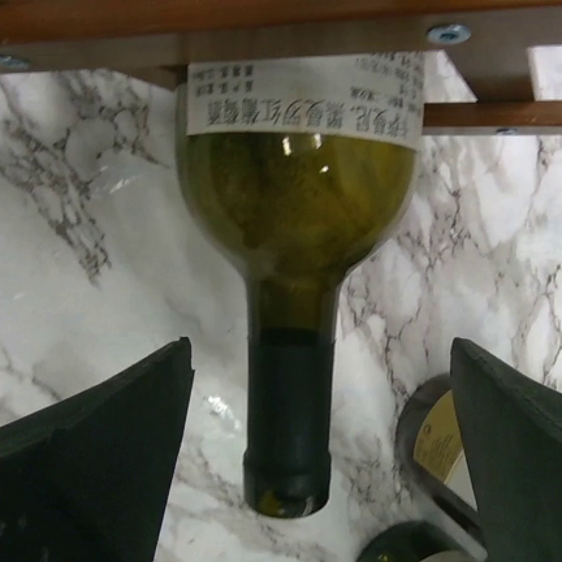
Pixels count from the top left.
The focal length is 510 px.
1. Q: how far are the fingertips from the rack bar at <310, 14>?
That's about 9.0 centimeters.
